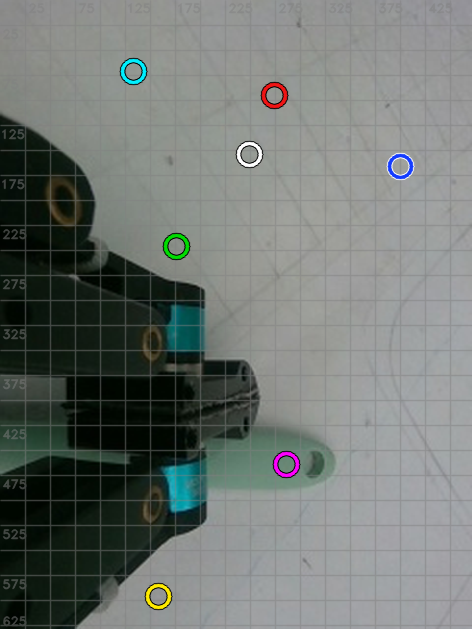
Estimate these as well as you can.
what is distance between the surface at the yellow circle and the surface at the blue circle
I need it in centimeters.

15.2

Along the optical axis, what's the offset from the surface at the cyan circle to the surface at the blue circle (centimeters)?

4.1

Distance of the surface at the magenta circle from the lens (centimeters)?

11.5

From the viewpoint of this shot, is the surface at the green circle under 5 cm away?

No.

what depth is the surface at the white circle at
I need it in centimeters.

12.4

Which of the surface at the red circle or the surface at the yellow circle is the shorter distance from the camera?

surface at the yellow circle

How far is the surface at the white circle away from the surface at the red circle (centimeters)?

2.2

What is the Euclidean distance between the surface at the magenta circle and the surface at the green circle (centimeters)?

6.5

